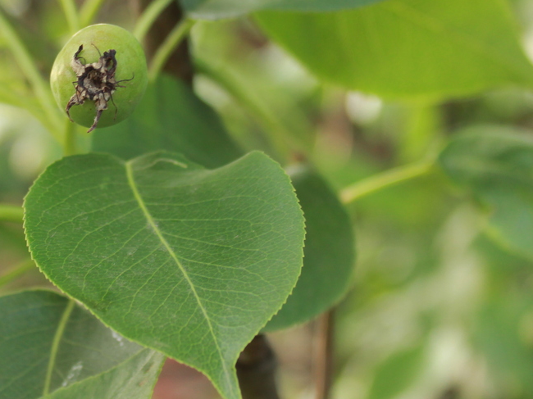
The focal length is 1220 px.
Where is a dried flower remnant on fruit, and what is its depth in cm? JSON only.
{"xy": [95, 83], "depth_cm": 18.3}
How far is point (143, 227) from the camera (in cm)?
17.6
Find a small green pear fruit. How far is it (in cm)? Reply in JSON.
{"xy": [99, 75], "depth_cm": 18.2}
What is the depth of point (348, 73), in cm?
27.1
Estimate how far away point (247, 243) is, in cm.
16.9
